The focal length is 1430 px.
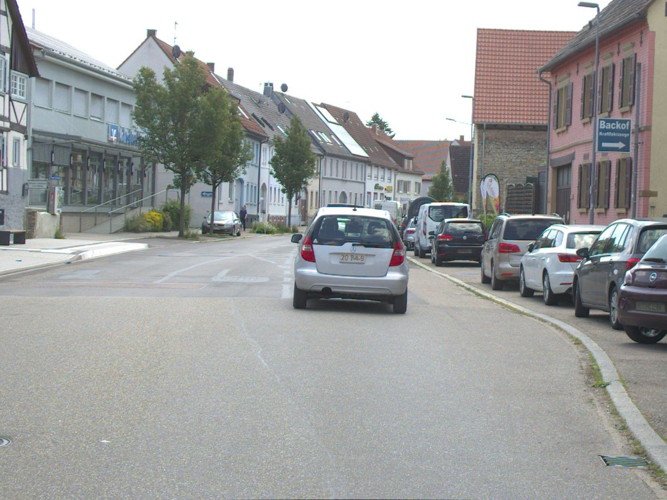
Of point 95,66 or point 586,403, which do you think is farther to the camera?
point 95,66

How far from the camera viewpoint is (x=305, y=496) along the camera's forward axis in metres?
7.82

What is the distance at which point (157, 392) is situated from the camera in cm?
1188

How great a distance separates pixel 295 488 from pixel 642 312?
32.5 ft

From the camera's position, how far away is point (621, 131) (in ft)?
137

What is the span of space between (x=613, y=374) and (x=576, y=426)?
3993mm

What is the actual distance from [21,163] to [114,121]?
82.6 feet

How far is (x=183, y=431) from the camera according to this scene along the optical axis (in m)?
9.87

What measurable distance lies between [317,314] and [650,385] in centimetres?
829

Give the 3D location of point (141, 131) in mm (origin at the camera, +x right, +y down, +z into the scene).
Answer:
(-10673, -6572, 79678)

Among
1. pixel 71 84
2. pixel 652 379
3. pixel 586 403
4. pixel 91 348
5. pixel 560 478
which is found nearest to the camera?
pixel 560 478

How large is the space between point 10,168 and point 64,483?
4091 cm

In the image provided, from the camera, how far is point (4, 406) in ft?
35.8

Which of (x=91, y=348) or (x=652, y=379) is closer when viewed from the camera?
(x=652, y=379)

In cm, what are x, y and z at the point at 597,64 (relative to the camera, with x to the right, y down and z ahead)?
(936, -655, 5058)

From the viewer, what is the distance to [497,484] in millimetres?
8334

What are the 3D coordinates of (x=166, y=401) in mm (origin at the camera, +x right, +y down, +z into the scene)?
(-1315, 1188, 11247)

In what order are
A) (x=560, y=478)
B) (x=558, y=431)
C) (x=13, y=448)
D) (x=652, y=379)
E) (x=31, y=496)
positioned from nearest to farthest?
(x=31, y=496) → (x=560, y=478) → (x=13, y=448) → (x=558, y=431) → (x=652, y=379)

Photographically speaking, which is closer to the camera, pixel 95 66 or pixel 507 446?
pixel 507 446

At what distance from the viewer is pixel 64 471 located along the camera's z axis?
8286mm

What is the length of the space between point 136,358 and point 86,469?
19.7ft

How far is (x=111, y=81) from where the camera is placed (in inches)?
2887

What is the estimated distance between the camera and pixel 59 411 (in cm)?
1064
